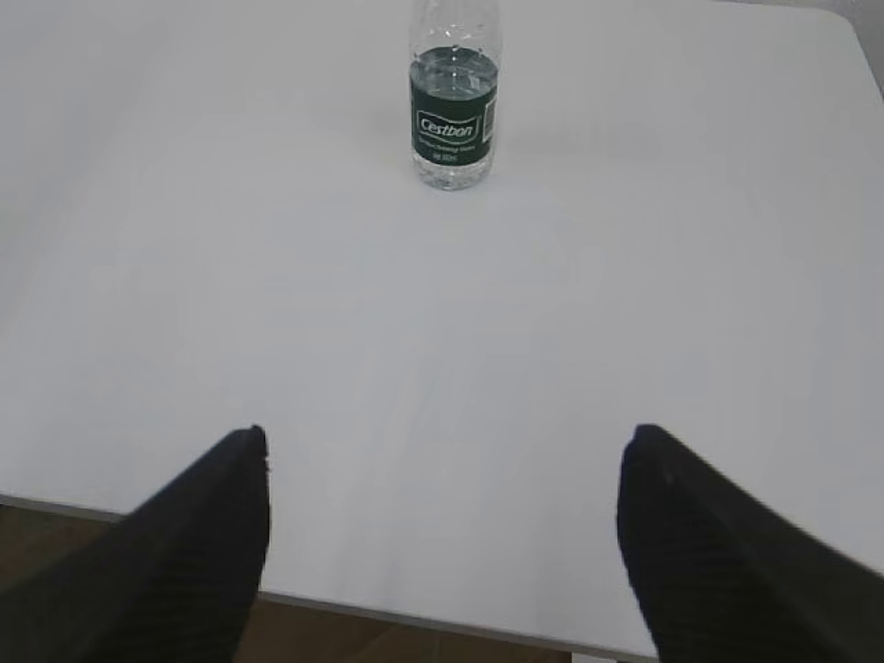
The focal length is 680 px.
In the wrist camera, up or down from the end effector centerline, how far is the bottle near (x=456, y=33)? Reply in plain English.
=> The TCP, moving up or down in the tool frame to center on the bottle near (x=456, y=33), needs to go 0.053 metres up.
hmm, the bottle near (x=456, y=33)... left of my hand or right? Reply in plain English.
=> Relative to the gripper, the bottle near (x=456, y=33) is on the right.
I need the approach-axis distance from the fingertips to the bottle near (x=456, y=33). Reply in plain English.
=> For the fingertips to be even with the bottle near (x=456, y=33), the arm must advance 0.336 metres.
